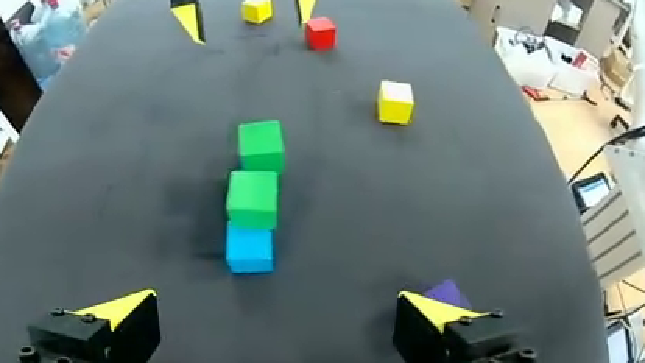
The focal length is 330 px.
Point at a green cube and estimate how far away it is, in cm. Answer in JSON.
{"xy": [251, 200], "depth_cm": 21.0}
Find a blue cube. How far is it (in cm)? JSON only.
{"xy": [248, 246], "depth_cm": 22.1}
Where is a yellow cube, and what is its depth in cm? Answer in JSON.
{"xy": [396, 103], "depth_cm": 29.9}
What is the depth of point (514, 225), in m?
0.247
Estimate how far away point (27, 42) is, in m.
1.393
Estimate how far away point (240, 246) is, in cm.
22.1
